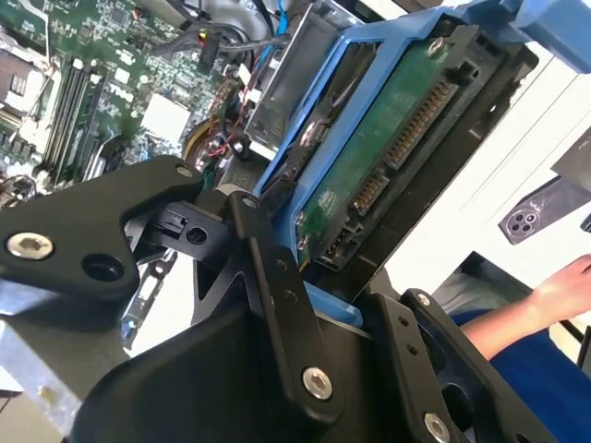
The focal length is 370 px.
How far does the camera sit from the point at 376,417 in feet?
0.251

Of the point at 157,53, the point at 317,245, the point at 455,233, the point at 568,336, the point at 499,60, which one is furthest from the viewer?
the point at 568,336

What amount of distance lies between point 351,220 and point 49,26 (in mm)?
437

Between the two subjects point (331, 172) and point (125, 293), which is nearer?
point (125, 293)

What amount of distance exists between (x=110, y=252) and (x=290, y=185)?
88 millimetres

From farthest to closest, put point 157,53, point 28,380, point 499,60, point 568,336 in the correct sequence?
point 568,336
point 157,53
point 499,60
point 28,380

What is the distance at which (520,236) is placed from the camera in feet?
2.125

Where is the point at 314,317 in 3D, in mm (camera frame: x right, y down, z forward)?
(5, 22, 80)

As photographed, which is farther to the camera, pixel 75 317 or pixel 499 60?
pixel 499 60

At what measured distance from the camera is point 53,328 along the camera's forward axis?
0.063m

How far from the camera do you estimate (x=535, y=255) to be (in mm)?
672

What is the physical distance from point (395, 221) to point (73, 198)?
83mm

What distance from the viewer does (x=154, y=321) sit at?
14.89 inches

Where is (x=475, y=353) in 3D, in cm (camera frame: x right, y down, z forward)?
(5.2, 3.9, 10.5)

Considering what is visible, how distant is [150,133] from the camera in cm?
43.1

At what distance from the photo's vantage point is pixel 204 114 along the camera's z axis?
1.396 ft

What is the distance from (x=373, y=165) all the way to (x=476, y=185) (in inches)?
17.85

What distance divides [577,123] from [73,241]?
574 mm

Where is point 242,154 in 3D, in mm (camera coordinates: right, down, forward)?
(-53, -68, 382)

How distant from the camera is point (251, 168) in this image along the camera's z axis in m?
0.392

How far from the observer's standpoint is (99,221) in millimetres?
76

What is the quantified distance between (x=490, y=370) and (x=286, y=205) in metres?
0.087
